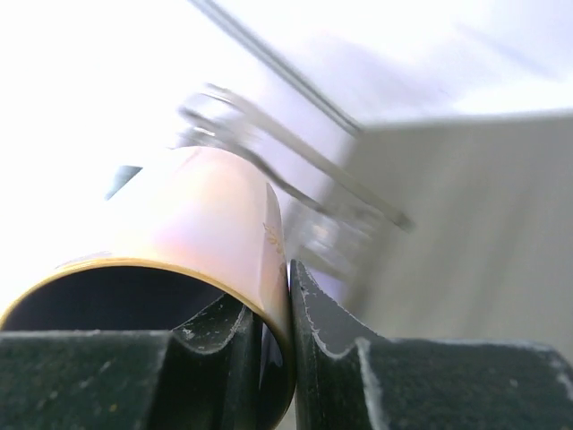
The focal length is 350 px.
depth at the point at [258, 83]: 865 mm.
estimated depth of the point at [232, 84]: 837 mm.
the point at [481, 155] camera range: 619 mm.
